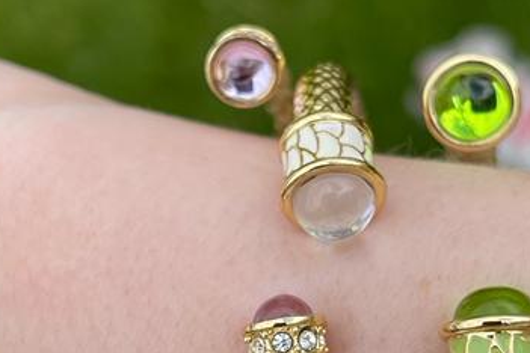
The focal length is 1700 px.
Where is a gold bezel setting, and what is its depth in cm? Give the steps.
Location: (480, 68)
Endpoints: (456, 156), (485, 55)
Apparent span = sqrt((485 - 456)**2 + (156 - 55)**2) = 105 px
Physical span ~ 1.3 cm
Depth = focal length * physical span / apparent span = 1700 * 1.3 / 105 = 21.0 cm
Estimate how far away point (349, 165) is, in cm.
19.3
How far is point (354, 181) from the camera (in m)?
0.196
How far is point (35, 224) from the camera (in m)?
0.208
